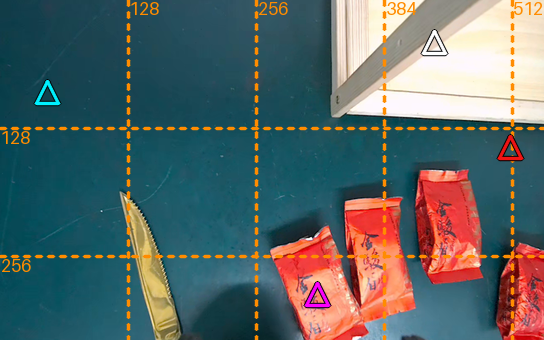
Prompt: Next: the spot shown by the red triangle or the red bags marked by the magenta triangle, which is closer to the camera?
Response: Going with the red bags marked by the magenta triangle.

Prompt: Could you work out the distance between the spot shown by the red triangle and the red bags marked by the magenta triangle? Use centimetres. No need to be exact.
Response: roughly 26 cm

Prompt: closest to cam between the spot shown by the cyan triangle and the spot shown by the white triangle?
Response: That would be the spot shown by the white triangle.

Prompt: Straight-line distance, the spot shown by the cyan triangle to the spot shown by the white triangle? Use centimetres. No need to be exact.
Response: Somewhere around 27 cm.

